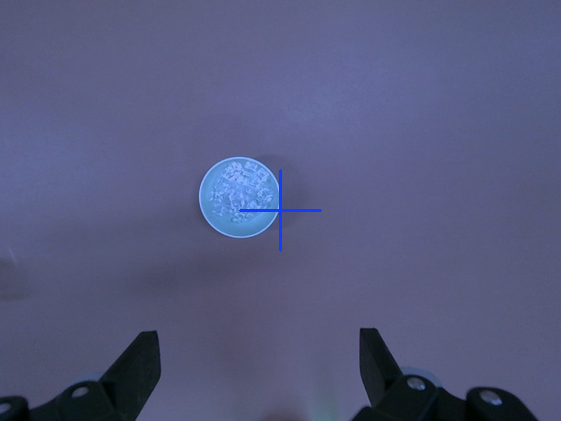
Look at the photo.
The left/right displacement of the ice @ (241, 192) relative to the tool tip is 55 mm left.
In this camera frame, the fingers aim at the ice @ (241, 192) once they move up.
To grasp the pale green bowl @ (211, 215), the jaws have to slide left.
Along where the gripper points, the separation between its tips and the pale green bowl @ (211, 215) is 419 mm.
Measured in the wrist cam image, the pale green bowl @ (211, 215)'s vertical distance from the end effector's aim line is 6 mm up.
